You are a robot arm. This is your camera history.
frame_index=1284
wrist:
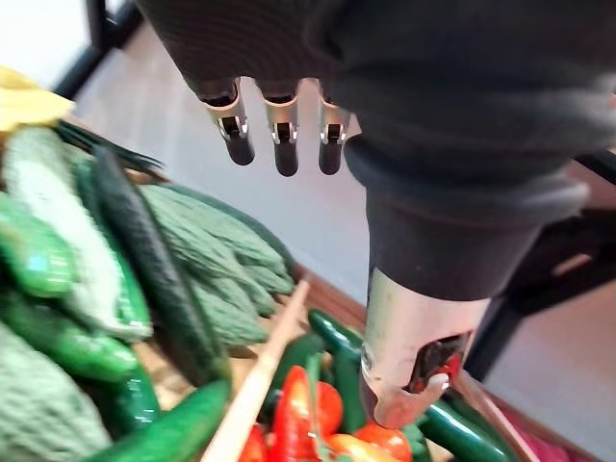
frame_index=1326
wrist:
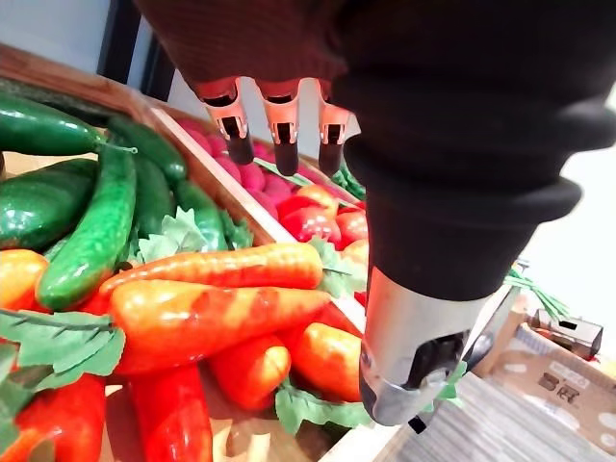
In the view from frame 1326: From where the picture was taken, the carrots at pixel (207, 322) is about 5.8 inches away.
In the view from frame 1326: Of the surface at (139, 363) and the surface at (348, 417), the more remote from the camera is the surface at (348, 417).
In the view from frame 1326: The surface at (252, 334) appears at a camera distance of 6.7 inches.
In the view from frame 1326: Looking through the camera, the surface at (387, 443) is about 6.2 inches away.
